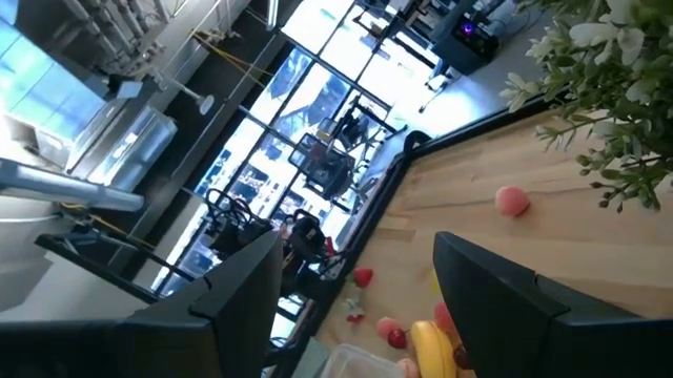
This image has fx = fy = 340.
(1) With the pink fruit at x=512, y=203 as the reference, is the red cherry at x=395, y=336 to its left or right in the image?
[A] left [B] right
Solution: A
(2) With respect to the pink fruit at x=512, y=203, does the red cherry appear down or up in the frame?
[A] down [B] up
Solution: A
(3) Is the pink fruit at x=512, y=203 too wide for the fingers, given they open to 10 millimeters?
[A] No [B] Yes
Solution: B
